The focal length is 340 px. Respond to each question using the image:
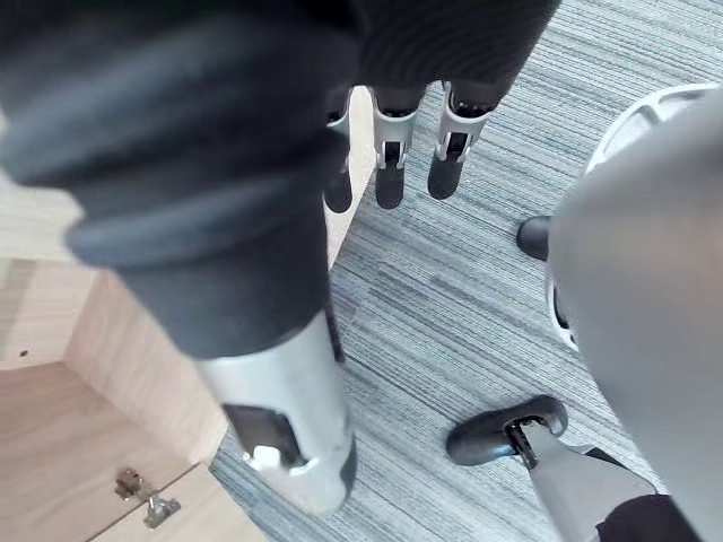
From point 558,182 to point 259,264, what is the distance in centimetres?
60.8

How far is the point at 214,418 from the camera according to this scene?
0.600 meters

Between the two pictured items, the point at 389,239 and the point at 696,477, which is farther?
the point at 389,239

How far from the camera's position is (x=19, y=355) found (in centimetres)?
58.8

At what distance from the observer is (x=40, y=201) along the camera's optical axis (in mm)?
213

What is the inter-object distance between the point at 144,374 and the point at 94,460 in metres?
0.151

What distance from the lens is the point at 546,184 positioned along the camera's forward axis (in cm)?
53.5

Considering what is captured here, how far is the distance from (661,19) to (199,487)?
1027mm

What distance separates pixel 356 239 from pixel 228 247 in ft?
1.881

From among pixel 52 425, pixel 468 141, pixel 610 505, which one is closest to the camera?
pixel 468 141

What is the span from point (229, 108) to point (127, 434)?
717 mm

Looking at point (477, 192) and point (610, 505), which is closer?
point (610, 505)

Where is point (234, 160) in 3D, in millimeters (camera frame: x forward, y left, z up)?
(40, 14, 14)

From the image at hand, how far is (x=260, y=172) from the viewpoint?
0.136 ft

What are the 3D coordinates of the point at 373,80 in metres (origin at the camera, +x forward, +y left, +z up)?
(0.064, -0.004, 0.038)

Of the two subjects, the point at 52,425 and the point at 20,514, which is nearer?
the point at 20,514

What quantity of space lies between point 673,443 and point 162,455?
0.685m

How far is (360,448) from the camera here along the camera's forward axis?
1.973 feet

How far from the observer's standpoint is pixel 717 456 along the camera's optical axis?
91 millimetres

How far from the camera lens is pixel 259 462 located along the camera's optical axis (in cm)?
6.1

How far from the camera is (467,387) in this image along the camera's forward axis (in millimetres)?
559

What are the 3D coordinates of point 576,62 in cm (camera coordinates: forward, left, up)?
(52.5, -34.7, 34.0)

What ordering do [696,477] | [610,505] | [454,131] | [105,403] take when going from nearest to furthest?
[696,477]
[454,131]
[610,505]
[105,403]
